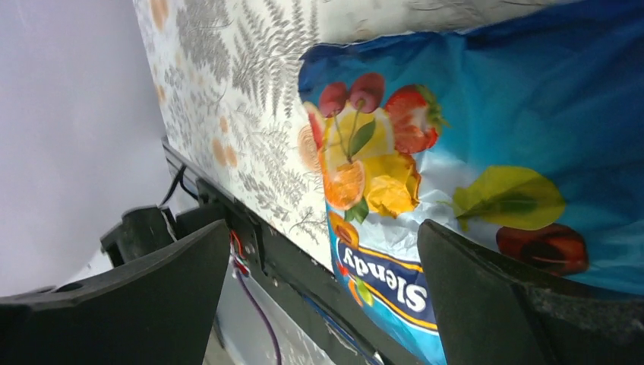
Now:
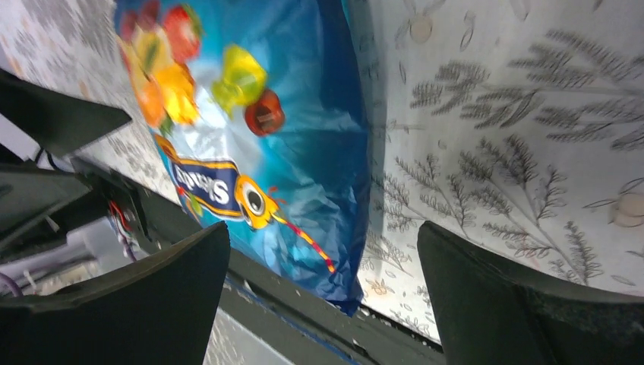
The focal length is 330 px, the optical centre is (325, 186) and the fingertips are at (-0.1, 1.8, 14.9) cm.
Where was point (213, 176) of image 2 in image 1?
[410, 279]
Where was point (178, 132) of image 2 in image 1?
[371, 221]
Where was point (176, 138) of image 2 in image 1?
[366, 227]
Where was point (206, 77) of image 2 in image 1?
[443, 176]
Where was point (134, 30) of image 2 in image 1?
[342, 107]
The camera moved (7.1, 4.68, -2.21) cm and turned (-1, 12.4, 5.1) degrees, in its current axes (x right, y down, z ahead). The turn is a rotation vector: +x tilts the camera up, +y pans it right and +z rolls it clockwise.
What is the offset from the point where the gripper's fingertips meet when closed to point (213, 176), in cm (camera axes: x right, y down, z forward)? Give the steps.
Same point in image 1: (410, 279)
Lens distortion: small
Corrected for the turn = (410, 279) rotated by (1, -12.4, -5.1) degrees = (344, 265)
Shift in x = 344 - 213 = 131 px
Pixels from centre = 344 - 325 = 19 px
Depth = (focal length · move right - pixels from centre · move ahead) / shift = (330 · 7.1 - 19 · (-2.21)) / 131 = (2343 - (-41.99)) / 131 = 2384.99 / 131 = 18.2 cm
Right of the camera = (x - centre x) · depth / focal length = (213 - 325) · 18.2 / 330 = -6.2 cm
Down from the camera = (y - centre y) · depth / focal length = (176 - 186) · 18.2 / 330 = -0.6 cm
From the fingertips = (right, down, depth) - fingertips = (-6.2, -0.6, 18.2) - (-0.1, 1.8, 14.9) = (-6.1, -2.4, 3.3) cm
Would the fingertips close on that exact spot? no
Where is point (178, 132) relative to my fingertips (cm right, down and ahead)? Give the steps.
Same point in image 1: (371, 221)
Lens distortion: small
Corrected for the turn = (371, 221) rotated by (1, -12.4, -5.1) degrees = (302, 214)
Shift in x = 302 - 178 = 124 px
Pixels from centre = 302 - 325 = -23 px
Depth = (focal length · move right - pixels from centre · move ahead) / shift = (330 · 7.1 - (-23) · (-2.21)) / 124 = (2343 - 50.83) / 124 = 2292.17 / 124 = 18.5 cm
Right of the camera = (x - centre x) · depth / focal length = (178 - 325) · 18.5 / 330 = -8.2 cm
Down from the camera = (y - centre y) · depth / focal length = (132 - 186) · 18.5 / 330 = -3.0 cm
From the fingertips = (right, down, depth) - fingertips = (-8.2, -3.0, 18.5) - (-0.1, 1.8, 14.9) = (-8.1, -4.8, 3.6) cm
Would the fingertips close on that exact spot? no
